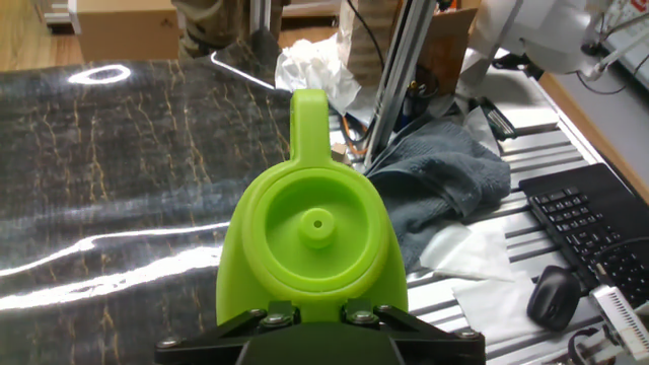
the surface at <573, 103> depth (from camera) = 2.309 m.
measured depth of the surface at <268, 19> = 0.972 m.
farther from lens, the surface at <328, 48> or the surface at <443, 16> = The surface at <328, 48>.
